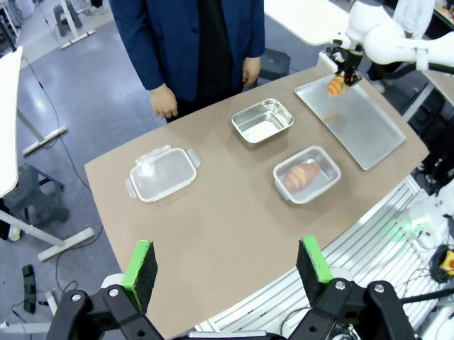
Pick the nearer of the perforated tray and the croissant at (300, 176).
1) the perforated tray 2) the croissant
2

how far away is the lid at (164, 170) from the container at (267, 120)
1) 72 centimetres 2) 39 centimetres 3) 21 centimetres
2

Before I go further, how long is the lid at (164, 170)?
1) 13 centimetres 2) 7 centimetres 3) 23 centimetres
3

